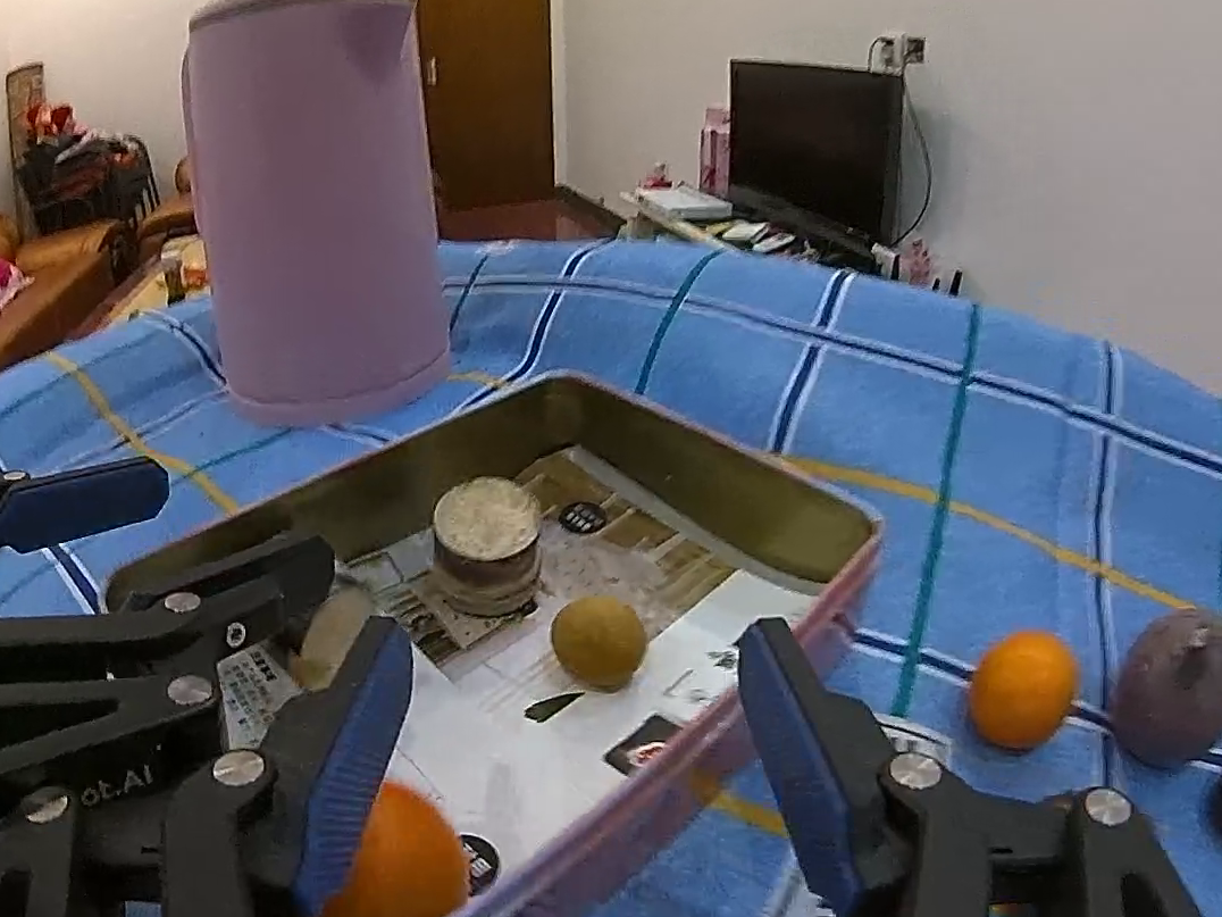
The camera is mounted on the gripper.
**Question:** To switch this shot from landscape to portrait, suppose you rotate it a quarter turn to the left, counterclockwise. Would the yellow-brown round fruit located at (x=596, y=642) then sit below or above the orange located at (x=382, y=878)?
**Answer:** above

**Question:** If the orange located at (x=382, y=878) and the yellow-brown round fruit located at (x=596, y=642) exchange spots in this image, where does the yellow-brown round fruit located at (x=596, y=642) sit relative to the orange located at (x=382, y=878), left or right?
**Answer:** left

